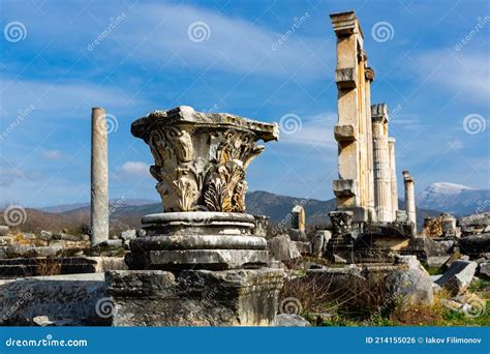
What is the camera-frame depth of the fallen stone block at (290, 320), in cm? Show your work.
Opposite edges: (274, 324), (310, 324)
Physical size parallel to the image plane ≈ 33.8 cm
Size in the image = 310 - 274 = 36 px
Focal length ≈ 610 px
Depth = focal length × physical size / size in the image = 610 × 33.8 / 36 = 572.7 cm
